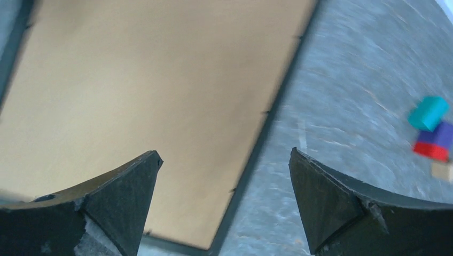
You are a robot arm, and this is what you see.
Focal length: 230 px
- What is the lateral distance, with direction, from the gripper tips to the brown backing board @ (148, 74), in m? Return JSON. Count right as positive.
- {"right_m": -0.098}
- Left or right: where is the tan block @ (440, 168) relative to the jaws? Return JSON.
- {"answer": "right"}
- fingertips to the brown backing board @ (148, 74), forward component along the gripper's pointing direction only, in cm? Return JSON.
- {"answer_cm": 16.3}
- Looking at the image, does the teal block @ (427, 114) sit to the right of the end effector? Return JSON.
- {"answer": true}
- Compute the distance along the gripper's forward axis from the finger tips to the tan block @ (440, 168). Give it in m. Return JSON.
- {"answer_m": 0.114}
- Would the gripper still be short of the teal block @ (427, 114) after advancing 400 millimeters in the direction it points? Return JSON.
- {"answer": false}
